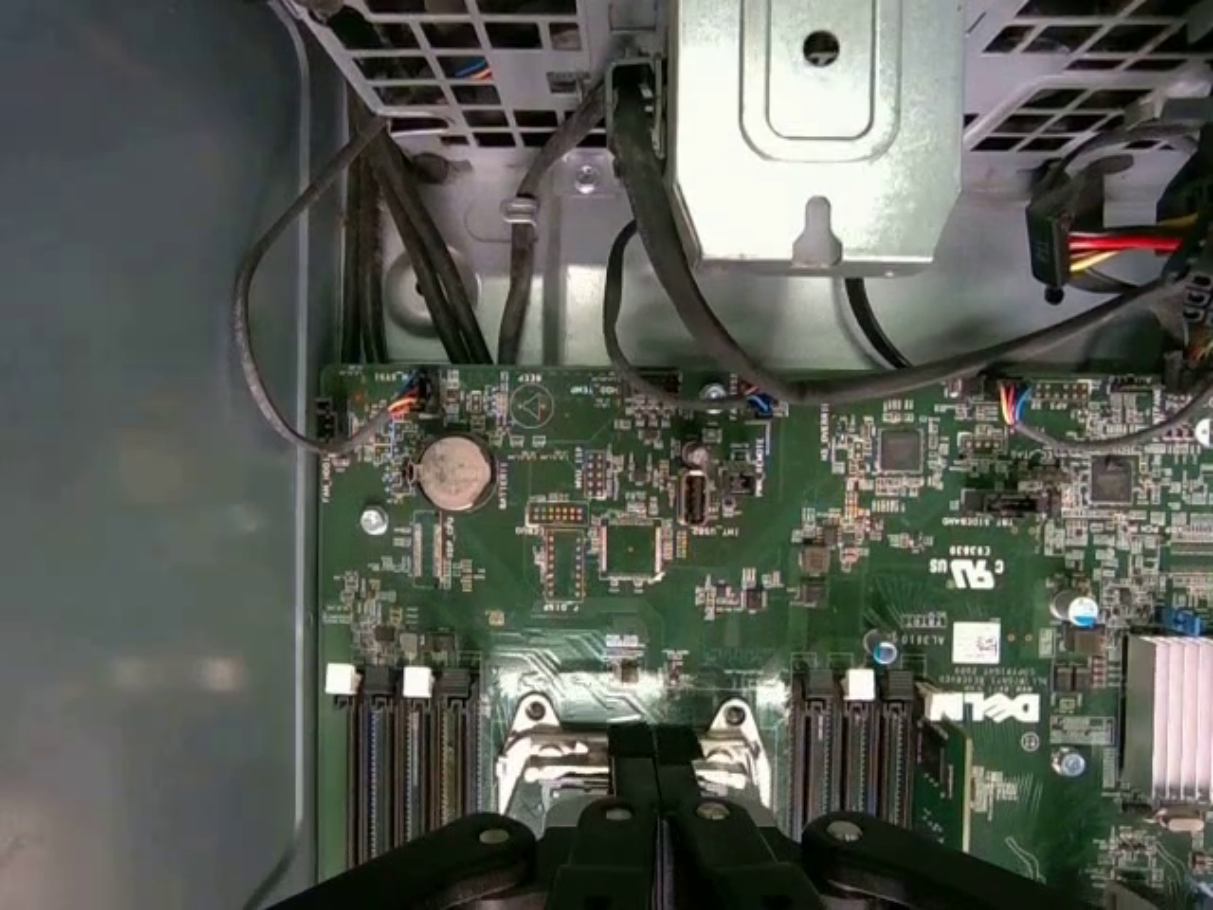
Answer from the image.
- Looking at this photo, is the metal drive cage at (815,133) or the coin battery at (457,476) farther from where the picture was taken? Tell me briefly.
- It would be the coin battery.
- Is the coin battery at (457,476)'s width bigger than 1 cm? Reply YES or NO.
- YES
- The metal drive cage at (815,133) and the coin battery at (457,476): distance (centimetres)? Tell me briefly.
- Straight line: 12.4 cm.
